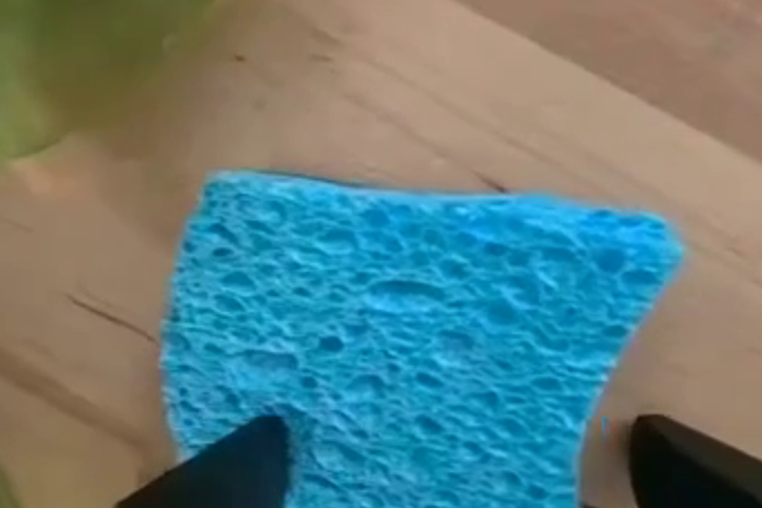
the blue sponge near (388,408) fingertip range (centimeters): 1.3
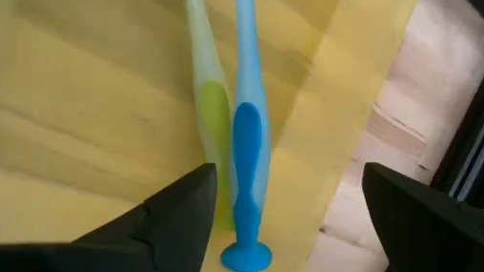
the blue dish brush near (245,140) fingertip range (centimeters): 6.4
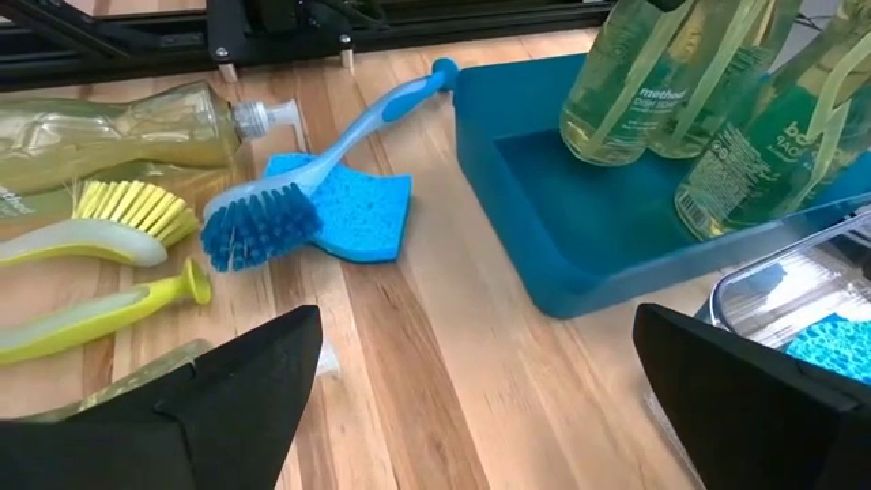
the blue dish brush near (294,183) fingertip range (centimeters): 20.3
